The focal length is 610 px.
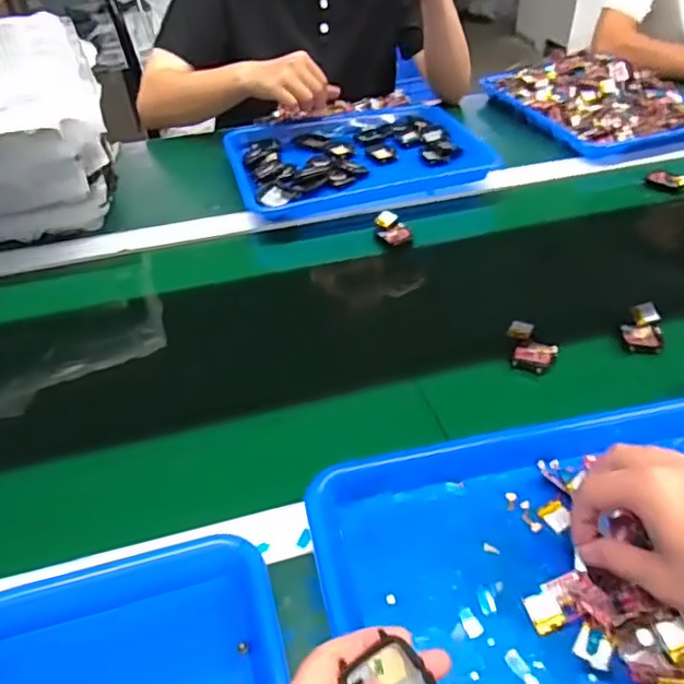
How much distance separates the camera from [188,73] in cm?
87.2

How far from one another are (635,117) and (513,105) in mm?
183

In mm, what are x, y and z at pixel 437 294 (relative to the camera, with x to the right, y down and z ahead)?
(161, -80, 1031)

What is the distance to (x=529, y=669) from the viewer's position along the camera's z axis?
14.07 inches

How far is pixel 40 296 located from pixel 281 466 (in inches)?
19.54

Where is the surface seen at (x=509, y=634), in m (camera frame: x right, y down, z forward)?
(0.102, 0.177, 0.371)

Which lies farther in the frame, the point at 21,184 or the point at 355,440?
the point at 355,440

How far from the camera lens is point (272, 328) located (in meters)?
1.13

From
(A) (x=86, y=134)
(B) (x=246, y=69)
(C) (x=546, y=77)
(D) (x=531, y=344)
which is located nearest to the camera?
(D) (x=531, y=344)

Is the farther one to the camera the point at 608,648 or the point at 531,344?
the point at 531,344

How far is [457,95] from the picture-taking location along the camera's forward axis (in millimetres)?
965

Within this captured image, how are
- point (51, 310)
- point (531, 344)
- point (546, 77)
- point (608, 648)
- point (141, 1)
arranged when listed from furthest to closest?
point (141, 1) → point (546, 77) → point (51, 310) → point (531, 344) → point (608, 648)

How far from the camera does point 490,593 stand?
0.39m

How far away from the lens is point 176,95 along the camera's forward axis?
0.89 metres

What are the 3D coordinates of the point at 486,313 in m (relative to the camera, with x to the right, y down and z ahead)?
(0.241, -0.048, 1.020)

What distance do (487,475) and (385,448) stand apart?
1.991 feet

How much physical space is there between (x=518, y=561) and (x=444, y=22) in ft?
2.44

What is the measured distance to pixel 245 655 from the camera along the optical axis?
366 mm

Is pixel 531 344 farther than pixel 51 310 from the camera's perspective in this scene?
No

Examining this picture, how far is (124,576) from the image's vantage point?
1.307ft

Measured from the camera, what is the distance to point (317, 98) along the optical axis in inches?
32.74

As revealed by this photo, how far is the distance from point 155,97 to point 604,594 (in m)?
0.85

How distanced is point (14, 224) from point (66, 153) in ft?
0.40
